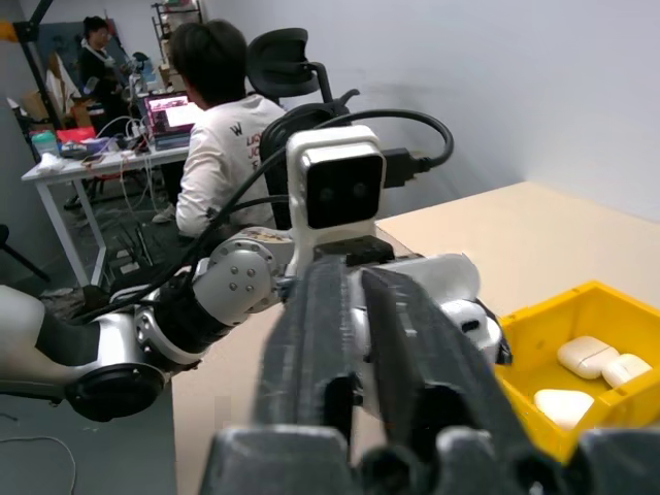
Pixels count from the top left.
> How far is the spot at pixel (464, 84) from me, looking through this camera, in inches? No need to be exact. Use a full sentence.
In this image, the depth of the spot at pixel (464, 84) is roughly 38in.
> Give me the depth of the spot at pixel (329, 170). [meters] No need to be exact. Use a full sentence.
The spot at pixel (329, 170) has a depth from the camera of 0.19m.
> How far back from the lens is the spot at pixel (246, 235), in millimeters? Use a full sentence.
From the lens, the spot at pixel (246, 235) is about 284mm away.
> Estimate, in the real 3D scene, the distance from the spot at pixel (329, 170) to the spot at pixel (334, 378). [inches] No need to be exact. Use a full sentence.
Measured point to point, the spot at pixel (329, 170) and the spot at pixel (334, 378) are 5in apart.
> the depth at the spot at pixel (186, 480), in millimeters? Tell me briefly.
The spot at pixel (186, 480) sits 335mm from the camera.
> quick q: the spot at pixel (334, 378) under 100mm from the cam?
yes
